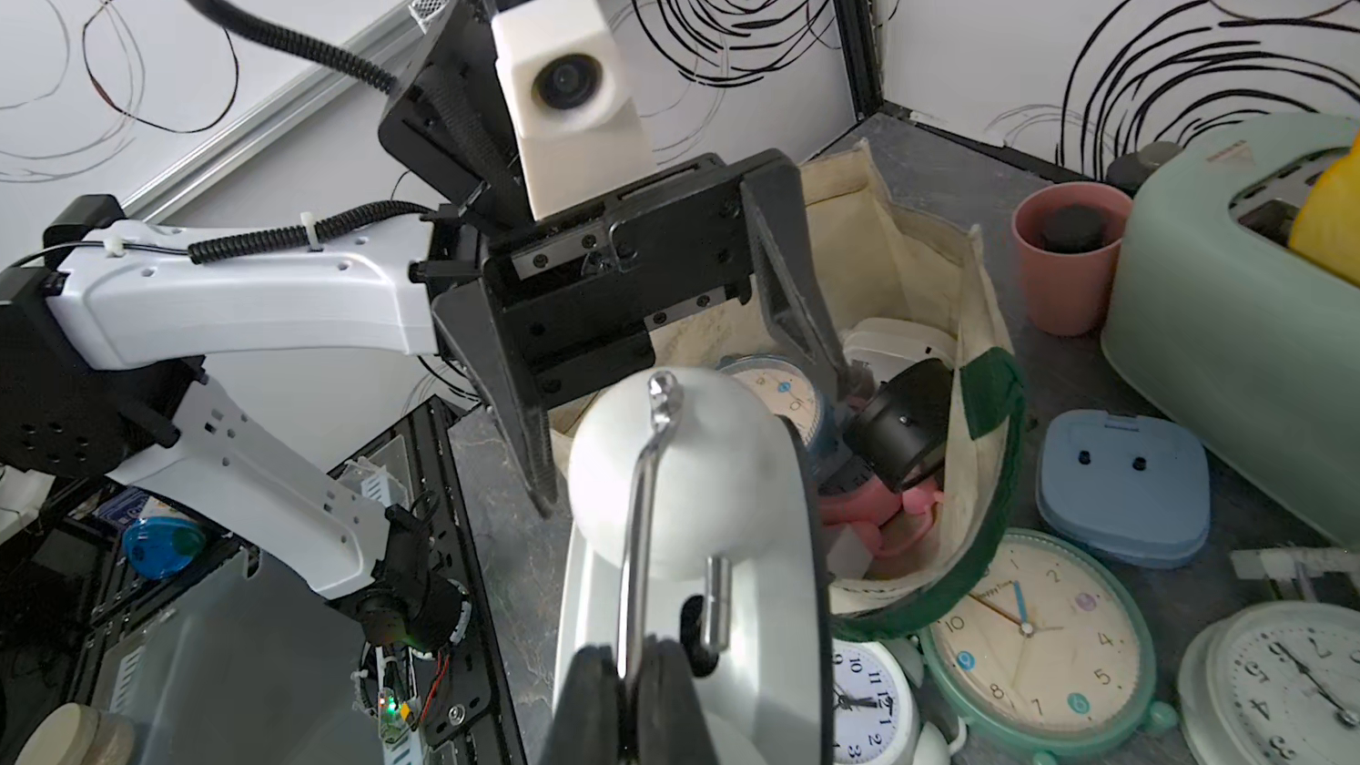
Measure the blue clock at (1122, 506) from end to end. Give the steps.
Actual size ≈ 9.4 cm
Edge pixels: (1115, 559), (1135, 416)
Size in pixels = √((1135 − 1115)² + (559 − 416)²) = 144 px
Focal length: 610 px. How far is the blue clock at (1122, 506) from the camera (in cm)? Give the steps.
Depth = focal length × actual size ÷ size in pixels = 610 × 9.4 ÷ 144 = 39.8 cm
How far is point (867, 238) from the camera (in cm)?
47.5
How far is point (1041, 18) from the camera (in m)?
0.609
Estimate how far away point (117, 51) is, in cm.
54.3
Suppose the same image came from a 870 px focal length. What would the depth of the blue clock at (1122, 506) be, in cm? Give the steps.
Depth = focal length × actual size ÷ size in pixels = 870 × 9.4 ÷ 144 = 56.8 cm
